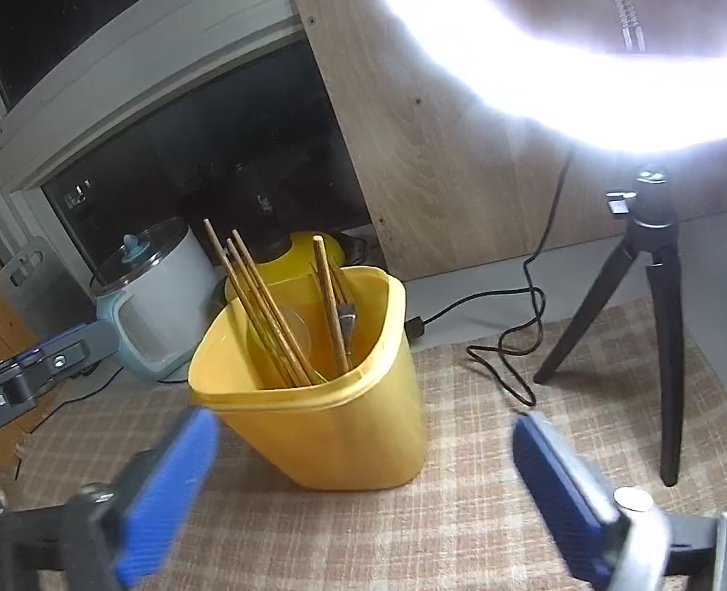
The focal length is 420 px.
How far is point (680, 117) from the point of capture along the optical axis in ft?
0.440

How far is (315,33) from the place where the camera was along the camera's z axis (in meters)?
0.378

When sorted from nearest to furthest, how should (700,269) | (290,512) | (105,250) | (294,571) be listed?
(294,571) → (290,512) → (700,269) → (105,250)

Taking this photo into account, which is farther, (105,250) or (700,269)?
(105,250)

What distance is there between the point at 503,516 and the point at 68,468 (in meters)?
0.536

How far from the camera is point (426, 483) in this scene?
296mm

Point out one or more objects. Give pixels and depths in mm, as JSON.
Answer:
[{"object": "tub", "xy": [329, 420], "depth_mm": 232}]

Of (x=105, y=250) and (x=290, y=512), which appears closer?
(x=290, y=512)

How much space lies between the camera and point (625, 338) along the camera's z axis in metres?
0.329

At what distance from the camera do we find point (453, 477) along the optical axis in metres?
0.292

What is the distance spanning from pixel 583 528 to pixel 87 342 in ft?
0.731

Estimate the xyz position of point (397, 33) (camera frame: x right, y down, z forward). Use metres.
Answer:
(0.036, -0.270, 0.369)

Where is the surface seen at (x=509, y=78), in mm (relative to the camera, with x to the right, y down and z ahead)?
(76, -112, 185)

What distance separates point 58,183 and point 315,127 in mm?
516

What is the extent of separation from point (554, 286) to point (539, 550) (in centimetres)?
28.5

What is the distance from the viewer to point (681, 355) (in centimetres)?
19.5

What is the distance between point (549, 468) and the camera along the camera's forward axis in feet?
0.259

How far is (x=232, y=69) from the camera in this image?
19.25 inches
